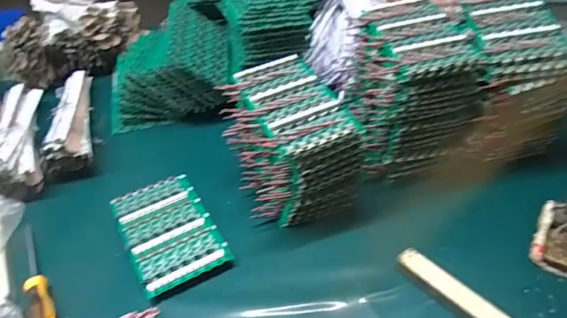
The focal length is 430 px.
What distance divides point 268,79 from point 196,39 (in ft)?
0.777

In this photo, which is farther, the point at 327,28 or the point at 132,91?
the point at 327,28

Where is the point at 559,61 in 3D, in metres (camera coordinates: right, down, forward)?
(0.361, -0.128, 0.568)

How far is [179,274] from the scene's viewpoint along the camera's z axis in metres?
0.521

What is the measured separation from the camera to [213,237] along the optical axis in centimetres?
56.5

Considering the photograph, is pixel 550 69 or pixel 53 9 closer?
pixel 550 69

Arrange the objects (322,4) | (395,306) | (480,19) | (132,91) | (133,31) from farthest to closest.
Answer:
(322,4) > (133,31) > (132,91) > (480,19) > (395,306)

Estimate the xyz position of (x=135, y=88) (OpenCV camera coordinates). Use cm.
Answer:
(-25.2, -12.1, 74.1)

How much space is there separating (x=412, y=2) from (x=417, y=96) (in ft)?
0.595

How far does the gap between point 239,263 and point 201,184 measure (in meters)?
0.147

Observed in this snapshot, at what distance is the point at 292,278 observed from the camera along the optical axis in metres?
0.550

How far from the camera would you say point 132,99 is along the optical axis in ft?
2.513

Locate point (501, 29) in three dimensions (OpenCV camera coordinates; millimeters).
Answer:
(308, -184, 613)

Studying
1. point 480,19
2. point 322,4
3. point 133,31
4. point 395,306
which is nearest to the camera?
point 395,306

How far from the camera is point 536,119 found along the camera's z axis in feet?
2.090

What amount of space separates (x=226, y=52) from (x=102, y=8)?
27.3 cm

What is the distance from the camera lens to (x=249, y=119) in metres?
0.559

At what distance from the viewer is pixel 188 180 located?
65.4 centimetres

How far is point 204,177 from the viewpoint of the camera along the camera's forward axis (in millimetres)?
660

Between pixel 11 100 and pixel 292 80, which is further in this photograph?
pixel 11 100

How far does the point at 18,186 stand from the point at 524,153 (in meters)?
0.759

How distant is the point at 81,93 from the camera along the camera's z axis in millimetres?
787

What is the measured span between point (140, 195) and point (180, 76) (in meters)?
0.208
